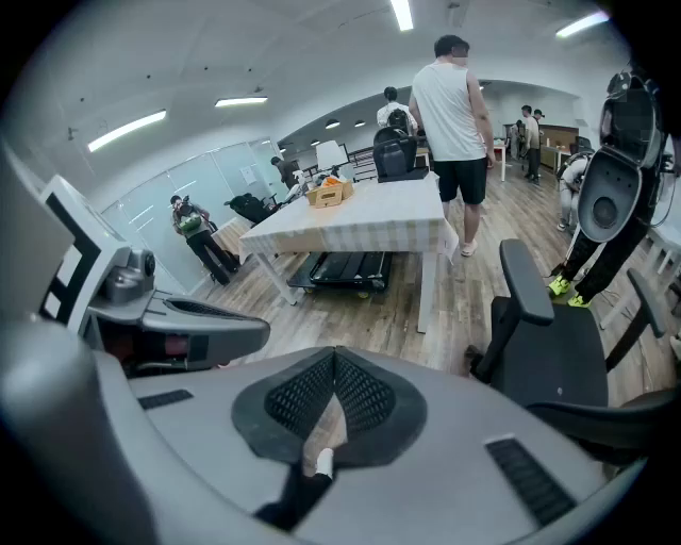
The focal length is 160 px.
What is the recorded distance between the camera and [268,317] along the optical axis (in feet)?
4.733

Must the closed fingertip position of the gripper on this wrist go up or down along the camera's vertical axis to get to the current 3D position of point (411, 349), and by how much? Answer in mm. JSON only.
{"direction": "down", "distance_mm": 412}

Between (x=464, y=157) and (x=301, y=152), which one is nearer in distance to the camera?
(x=464, y=157)

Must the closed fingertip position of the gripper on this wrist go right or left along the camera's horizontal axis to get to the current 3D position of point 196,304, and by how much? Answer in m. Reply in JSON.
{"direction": "left", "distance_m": 0.133}

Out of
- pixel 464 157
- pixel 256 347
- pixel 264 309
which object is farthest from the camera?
pixel 264 309

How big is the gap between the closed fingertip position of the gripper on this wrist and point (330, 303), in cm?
125.4

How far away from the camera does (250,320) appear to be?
12.8 centimetres

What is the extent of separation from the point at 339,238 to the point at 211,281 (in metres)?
3.204

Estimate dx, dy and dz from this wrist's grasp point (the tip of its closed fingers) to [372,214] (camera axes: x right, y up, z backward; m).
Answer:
(0.138, 0.270, -0.476)

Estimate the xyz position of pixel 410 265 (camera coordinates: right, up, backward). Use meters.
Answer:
(0.644, 0.056, -1.374)

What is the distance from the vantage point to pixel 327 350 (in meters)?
0.101

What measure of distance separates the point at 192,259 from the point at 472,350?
4.260 m

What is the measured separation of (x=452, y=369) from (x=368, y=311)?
66.6 cm

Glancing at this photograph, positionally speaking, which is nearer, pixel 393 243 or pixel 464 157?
pixel 393 243

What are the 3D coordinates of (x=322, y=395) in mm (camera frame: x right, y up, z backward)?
(-10, -79, -87)

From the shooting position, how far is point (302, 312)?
1360mm

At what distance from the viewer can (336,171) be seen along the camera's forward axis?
1.091 meters

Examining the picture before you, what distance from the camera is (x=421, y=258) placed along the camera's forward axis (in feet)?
4.571

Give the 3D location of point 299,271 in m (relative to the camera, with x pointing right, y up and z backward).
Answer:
(-0.379, -0.002, -1.543)

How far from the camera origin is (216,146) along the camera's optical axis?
266.5 centimetres

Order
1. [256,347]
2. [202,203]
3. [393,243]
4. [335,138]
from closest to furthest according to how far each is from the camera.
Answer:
[256,347] < [393,243] < [202,203] < [335,138]

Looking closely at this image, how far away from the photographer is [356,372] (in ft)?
0.259

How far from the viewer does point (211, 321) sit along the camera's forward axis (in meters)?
0.093

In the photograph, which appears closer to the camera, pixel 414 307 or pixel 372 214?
pixel 372 214

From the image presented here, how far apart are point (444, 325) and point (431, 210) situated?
0.779 metres

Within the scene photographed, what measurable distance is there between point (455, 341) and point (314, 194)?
4.120 feet

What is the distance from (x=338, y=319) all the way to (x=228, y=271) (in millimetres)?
2517
